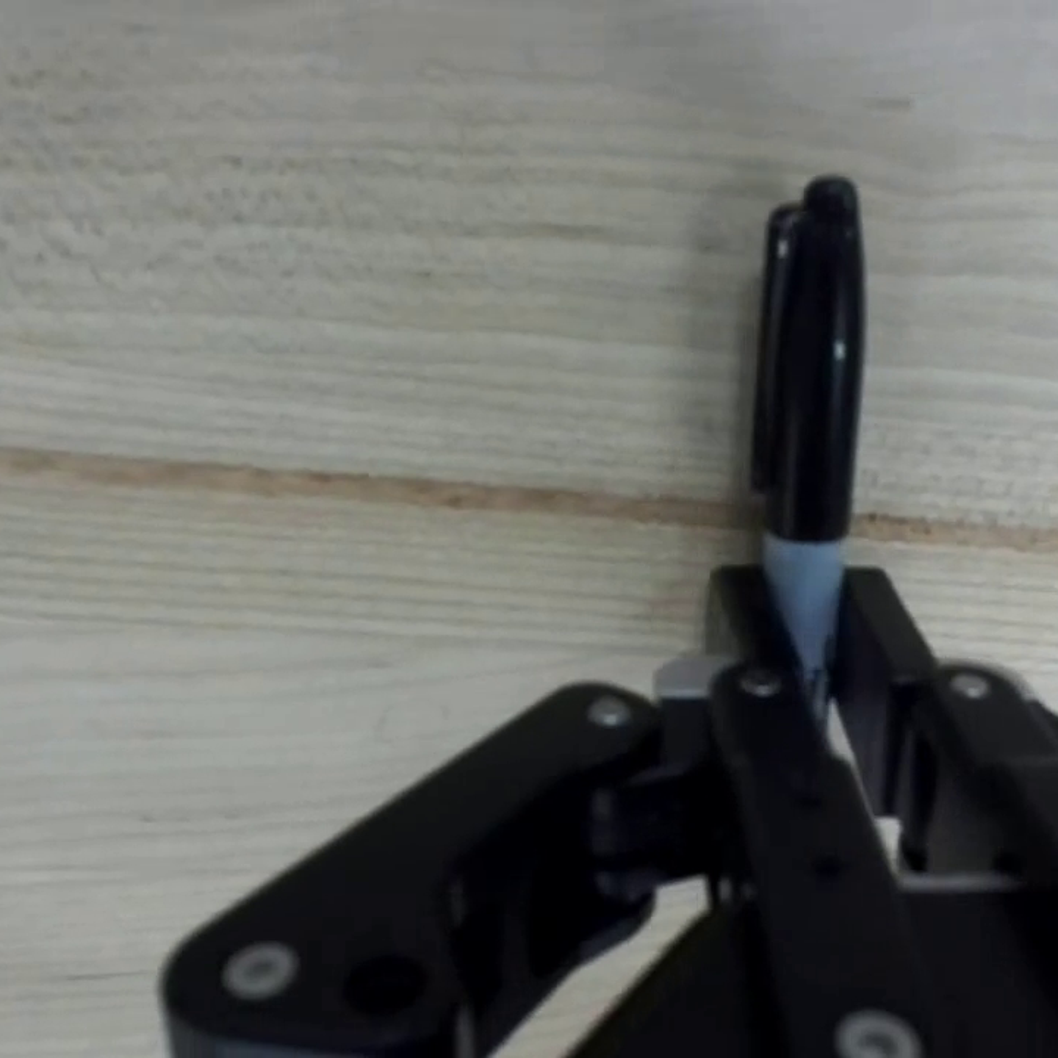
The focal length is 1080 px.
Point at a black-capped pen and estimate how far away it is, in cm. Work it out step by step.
Location: (817, 368)
Endpoints: (752, 443), (855, 451)
Size in the image = √((855 - 752)² + (451 - 443)²) = 103 px
Physical size ≈ 1.5 cm
Depth = focal length × physical size / size in the image = 1080 × 1.5 / 103 = 15.7 cm
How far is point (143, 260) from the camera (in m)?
0.15
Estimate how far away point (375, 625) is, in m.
0.17
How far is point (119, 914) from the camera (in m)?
0.18
